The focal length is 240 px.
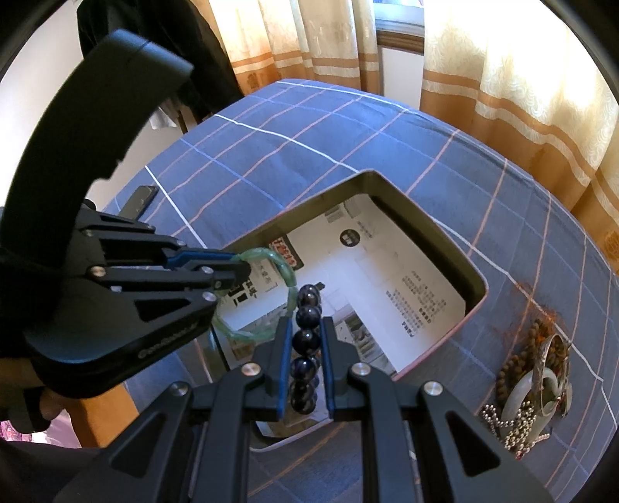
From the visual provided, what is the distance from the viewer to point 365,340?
0.17 m

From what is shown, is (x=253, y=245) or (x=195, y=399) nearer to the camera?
(x=195, y=399)

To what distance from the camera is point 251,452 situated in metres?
0.14

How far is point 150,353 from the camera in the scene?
0.217 ft

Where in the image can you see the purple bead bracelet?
(308, 341)

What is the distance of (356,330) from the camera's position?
0.591 ft

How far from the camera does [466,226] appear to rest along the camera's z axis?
7.91 inches

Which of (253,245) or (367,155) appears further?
(367,155)

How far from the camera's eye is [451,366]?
0.493 ft

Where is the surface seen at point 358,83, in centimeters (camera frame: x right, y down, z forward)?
(17.7, -56.6, 56.9)

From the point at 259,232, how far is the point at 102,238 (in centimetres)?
12.5

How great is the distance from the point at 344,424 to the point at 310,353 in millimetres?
88

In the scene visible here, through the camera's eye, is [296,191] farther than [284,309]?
Yes

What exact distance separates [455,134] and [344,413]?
375 mm

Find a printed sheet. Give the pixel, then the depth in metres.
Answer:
(387, 279), 0.194 metres

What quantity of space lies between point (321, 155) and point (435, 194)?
0.486ft

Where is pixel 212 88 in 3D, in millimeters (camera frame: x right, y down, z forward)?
(-381, -745, 752)

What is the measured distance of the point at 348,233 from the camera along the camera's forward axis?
220mm

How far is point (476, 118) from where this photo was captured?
38.5 centimetres
